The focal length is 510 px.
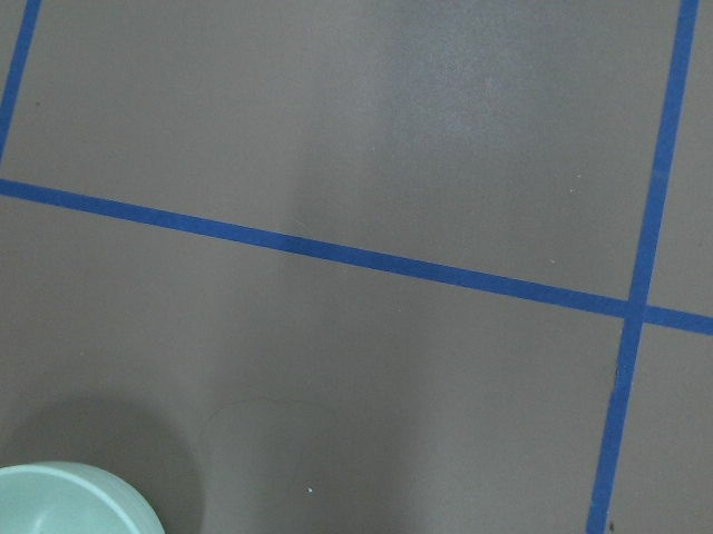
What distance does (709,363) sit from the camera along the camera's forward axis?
0.291 m

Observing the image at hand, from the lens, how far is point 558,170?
0.301 metres

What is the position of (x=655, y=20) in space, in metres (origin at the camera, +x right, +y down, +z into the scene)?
(0.176, -0.145, 0.302)

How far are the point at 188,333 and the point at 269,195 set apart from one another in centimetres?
9.7

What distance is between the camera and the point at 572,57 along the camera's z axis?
0.998 feet

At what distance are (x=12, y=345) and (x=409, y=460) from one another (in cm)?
25.5

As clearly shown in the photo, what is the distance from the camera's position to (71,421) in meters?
0.315

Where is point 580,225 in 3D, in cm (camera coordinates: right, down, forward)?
(13.1, -2.3, 29.9)

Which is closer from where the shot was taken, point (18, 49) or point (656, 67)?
point (656, 67)

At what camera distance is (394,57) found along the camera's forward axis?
312 millimetres

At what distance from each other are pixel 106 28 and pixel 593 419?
38.1cm

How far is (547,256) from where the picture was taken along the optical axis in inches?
11.80

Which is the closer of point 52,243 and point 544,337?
point 544,337

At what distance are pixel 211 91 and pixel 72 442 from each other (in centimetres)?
23.2

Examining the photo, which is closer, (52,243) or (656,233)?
(656,233)

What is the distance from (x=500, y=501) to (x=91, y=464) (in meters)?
0.246

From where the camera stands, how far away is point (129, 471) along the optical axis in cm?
31.1

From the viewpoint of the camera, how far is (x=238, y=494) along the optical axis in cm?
30.6

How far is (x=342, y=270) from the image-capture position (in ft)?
1.011

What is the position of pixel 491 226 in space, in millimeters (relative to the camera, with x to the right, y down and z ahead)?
(80, -23, 303)

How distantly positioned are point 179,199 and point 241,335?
0.302ft
